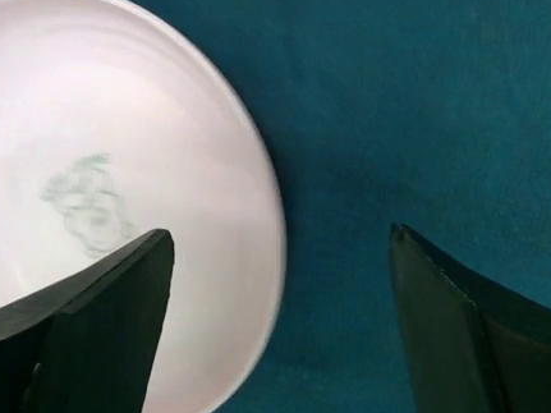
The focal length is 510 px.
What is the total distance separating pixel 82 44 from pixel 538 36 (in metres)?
0.177

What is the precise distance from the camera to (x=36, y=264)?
0.257m

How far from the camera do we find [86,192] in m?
0.236

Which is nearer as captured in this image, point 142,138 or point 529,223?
point 529,223

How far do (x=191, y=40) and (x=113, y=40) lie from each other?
0.104 ft

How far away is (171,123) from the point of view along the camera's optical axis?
210 mm

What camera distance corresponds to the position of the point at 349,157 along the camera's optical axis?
0.629ft

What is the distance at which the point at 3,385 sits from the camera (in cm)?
6.8

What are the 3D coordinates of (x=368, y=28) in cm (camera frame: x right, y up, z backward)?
(3.4, 6.4, -17.7)

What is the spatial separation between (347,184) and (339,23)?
0.198 ft

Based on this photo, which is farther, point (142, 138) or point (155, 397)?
point (155, 397)

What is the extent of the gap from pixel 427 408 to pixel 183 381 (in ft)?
0.492

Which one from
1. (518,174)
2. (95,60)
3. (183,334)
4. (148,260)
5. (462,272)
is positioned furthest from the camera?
(183,334)

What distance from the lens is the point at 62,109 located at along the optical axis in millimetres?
228

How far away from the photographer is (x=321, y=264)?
0.207 meters

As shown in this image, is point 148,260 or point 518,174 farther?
point 518,174

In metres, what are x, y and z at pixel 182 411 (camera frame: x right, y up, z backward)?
(-0.040, -0.088, -0.226)

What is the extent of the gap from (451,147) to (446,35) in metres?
0.039

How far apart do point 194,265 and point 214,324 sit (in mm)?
27

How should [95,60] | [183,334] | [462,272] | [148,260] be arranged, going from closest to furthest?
[462,272], [148,260], [95,60], [183,334]

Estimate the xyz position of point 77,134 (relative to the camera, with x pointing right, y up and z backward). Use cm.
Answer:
(-8.9, 3.2, -22.9)

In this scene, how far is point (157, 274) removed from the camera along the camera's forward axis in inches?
5.36

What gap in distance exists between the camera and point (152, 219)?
227 mm
